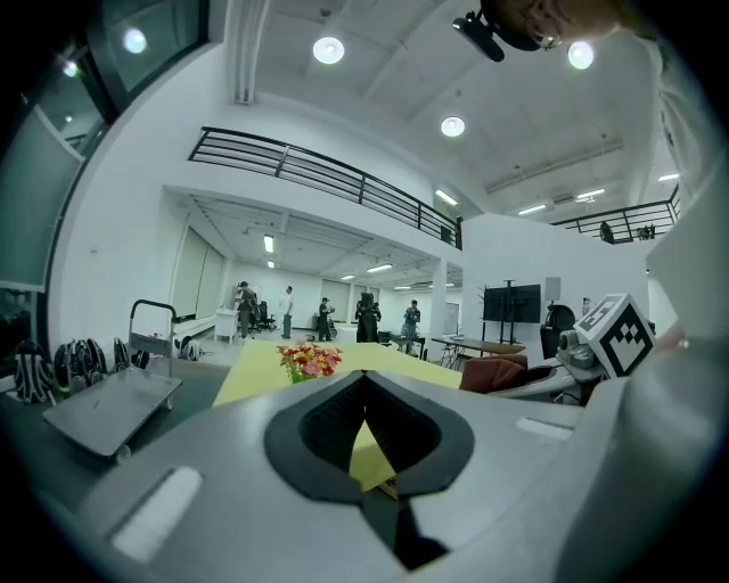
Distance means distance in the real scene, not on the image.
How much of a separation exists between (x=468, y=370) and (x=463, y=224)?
533.0 cm

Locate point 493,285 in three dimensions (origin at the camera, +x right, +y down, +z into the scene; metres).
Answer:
(2.922, -0.062, 3.352)

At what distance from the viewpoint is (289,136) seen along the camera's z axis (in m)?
2.446

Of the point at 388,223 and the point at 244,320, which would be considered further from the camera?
the point at 244,320

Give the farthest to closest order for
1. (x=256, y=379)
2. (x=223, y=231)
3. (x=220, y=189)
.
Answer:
(x=223, y=231) > (x=220, y=189) > (x=256, y=379)

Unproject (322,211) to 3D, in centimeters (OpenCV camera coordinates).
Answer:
(-63.3, -119.3, 251.0)

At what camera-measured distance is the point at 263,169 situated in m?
2.221

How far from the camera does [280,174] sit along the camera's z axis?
2.394 metres

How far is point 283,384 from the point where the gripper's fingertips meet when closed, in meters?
0.589

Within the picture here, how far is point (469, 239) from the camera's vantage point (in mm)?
4108

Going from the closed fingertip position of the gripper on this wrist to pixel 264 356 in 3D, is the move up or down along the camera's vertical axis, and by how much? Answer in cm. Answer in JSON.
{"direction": "down", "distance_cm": 29.6}

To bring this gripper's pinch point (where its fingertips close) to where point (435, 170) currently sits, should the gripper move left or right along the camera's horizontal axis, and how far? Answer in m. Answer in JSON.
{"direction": "right", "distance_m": 2.014}

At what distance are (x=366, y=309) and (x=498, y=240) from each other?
3846 mm

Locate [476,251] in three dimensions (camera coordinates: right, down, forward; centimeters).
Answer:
(286.5, -94.0, 388.4)

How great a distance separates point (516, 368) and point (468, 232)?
508.9 centimetres

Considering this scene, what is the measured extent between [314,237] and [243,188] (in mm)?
2007

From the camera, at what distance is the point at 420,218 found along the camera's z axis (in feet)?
12.442

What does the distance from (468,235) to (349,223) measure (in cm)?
343.3

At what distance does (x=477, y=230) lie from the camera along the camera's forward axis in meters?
3.936

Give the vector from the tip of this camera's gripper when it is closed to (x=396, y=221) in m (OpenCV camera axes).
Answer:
(0.628, -1.335, 3.054)

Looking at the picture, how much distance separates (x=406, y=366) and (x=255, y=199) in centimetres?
270.9

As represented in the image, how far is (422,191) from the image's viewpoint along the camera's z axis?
412.3cm

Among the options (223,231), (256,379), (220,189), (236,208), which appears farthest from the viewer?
(223,231)

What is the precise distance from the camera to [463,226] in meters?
4.366

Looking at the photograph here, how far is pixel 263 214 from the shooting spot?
2859 millimetres

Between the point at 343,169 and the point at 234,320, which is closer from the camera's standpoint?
the point at 343,169
